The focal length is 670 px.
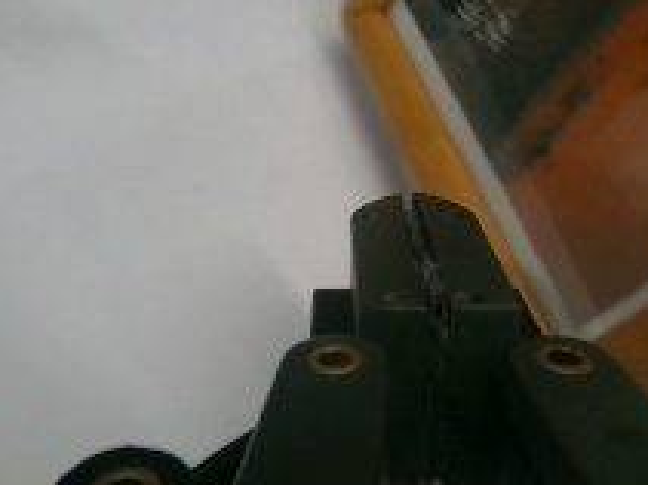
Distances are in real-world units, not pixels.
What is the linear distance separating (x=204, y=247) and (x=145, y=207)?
17 mm

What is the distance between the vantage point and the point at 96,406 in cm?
13.3

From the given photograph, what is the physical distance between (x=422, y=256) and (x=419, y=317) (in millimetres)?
14

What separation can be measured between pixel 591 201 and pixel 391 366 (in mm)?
59

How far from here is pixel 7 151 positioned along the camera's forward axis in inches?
6.34

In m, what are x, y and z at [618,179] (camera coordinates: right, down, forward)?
(0.050, -0.011, 0.110)

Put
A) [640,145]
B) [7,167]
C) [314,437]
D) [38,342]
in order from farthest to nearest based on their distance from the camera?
[7,167] → [38,342] → [640,145] → [314,437]

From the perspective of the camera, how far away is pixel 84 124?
0.166m

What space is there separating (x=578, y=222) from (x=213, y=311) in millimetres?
76

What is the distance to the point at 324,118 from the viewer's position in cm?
17.0

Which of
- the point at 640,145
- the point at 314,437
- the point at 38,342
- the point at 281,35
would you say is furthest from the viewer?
the point at 281,35

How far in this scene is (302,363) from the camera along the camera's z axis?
7.0 centimetres

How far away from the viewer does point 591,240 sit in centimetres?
11.5

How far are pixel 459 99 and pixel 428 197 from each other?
5.0 centimetres

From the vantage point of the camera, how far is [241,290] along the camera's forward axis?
5.75 inches

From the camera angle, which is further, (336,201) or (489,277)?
(336,201)

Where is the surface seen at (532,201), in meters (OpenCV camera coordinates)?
(0.040, -0.008, 0.125)

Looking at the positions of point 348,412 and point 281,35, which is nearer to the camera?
point 348,412

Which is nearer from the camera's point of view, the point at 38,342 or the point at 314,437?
the point at 314,437

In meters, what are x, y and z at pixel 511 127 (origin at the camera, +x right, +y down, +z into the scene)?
(0.037, -0.023, 0.129)

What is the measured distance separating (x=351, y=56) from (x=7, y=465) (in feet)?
0.411

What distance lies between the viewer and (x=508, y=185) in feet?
0.428

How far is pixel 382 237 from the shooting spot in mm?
91
